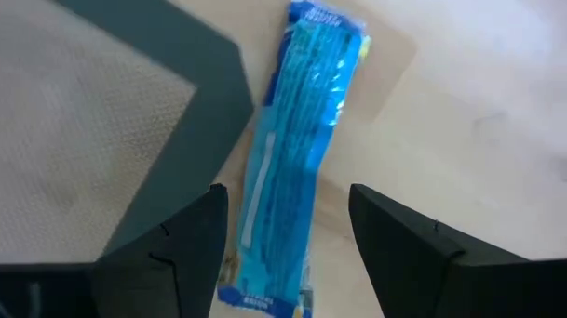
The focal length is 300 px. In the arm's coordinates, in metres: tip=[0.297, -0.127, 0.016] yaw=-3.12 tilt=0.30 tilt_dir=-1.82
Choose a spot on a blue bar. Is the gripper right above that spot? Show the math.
Blue bar: pixel (299, 151)
Spot straight below the gripper: (296, 199)
Error right in the image ≈ 0.001 m
Error up in the image ≈ 0.018 m
Image right, in the arm's axes = (cos(yaw), sin(yaw)) = (cos(-3.12), sin(-3.12)) = (-1.000, -0.022)
Image up, in the arm's axes = (-sin(yaw), cos(yaw)) = (0.022, -1.000)
Move = error right × image right + error up × image up = 0.001 × (-1.000, -0.022) + 0.018 × (0.022, -1.000) = (-0.001, -0.018) m
Target = tip + move = (0.297, -0.127) + (-0.001, -0.018) = (0.296, -0.145) m
Distance to move = √((-0.001)² + (-0.018)²) = 0.018 m
Lined up (within 0.02 m)? 0.018 < 0.02, so yes
